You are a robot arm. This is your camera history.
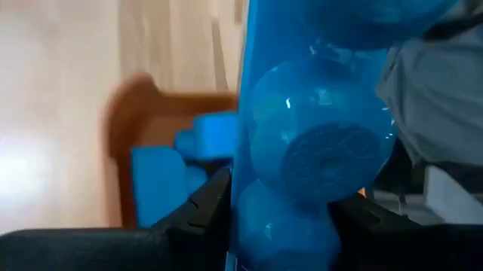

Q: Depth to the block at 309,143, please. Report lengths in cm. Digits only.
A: 5.2
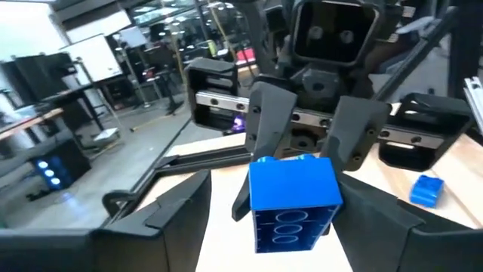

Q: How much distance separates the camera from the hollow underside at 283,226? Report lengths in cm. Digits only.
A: 10.0
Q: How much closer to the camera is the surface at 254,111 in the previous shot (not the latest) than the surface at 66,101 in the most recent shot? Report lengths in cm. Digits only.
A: 347.2
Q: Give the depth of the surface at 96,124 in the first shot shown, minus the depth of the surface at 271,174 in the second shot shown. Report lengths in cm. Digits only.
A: 10.6
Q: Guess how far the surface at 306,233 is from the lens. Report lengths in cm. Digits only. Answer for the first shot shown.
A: 6.3
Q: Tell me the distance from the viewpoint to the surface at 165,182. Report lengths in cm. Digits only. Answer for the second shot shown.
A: 65.4
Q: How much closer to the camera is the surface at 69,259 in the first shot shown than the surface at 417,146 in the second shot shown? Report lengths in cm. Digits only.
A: 14.3
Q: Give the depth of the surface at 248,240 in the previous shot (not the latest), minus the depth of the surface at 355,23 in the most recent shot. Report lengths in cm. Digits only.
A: -7.5
